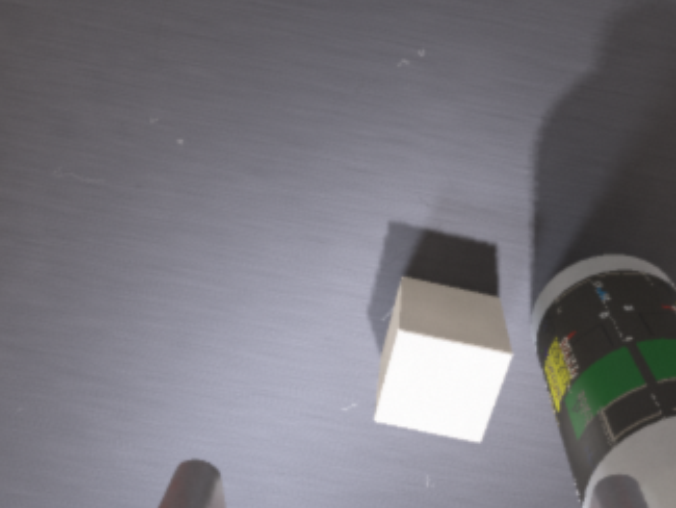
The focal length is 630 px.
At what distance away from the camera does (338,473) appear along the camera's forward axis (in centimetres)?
33.9

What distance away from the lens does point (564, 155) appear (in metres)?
0.251

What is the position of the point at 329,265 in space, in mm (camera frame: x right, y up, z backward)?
(-3, -5, -287)

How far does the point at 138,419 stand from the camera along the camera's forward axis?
33.8 cm

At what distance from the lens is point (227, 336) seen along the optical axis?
12.18 inches

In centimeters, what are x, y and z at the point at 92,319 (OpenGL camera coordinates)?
(-11.6, -3.1, -31.4)

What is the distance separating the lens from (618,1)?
22.4 cm

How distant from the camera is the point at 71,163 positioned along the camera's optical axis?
0.921 feet

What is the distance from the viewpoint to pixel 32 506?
374mm

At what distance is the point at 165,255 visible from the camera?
0.294 metres
